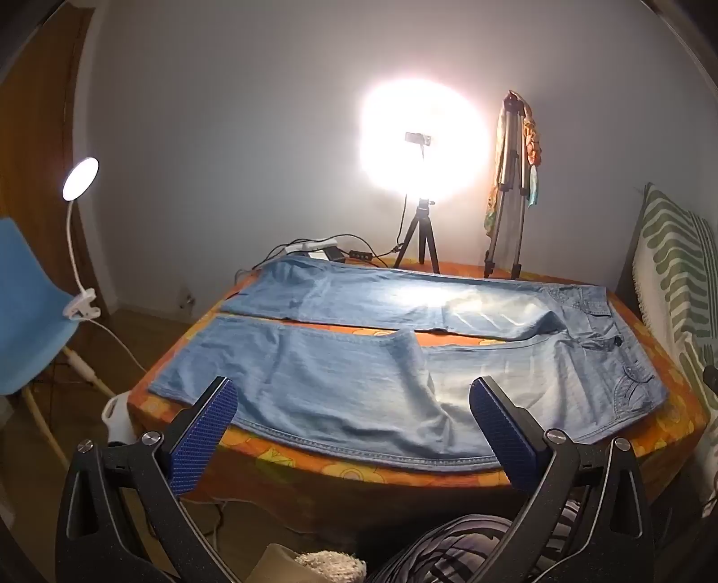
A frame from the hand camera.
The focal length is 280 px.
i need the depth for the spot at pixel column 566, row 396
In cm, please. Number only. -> 27.3
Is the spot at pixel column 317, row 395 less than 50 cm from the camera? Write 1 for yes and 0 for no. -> 1
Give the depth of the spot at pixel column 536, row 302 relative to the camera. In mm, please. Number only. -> 487
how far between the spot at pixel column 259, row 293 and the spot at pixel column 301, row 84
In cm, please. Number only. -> 53.8
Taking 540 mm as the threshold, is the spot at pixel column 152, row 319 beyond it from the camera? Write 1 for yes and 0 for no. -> 1
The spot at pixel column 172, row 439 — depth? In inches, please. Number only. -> 2.4
